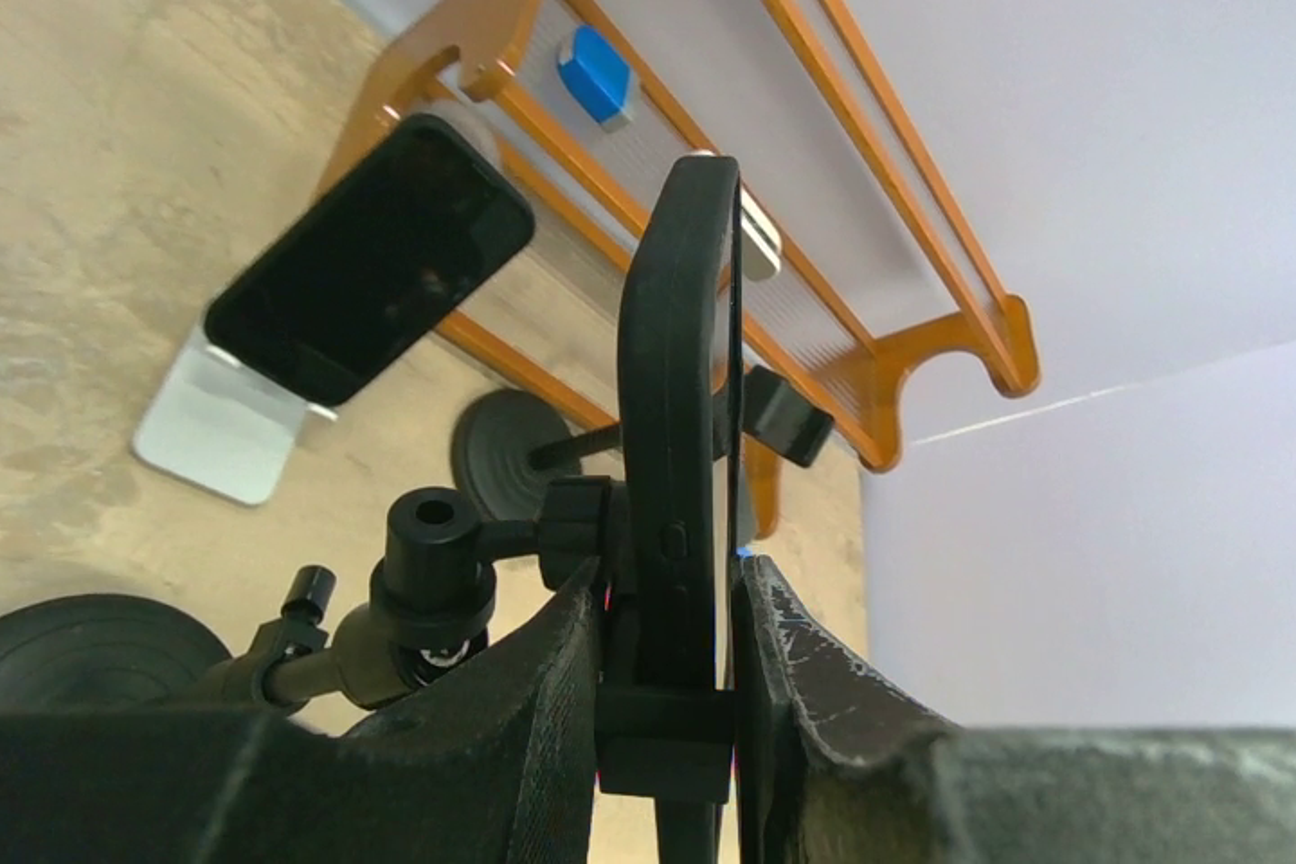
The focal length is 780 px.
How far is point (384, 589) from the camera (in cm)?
17.2
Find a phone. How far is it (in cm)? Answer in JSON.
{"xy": [422, 220], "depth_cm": 34.5}
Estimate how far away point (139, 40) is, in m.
0.406
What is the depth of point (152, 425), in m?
0.360
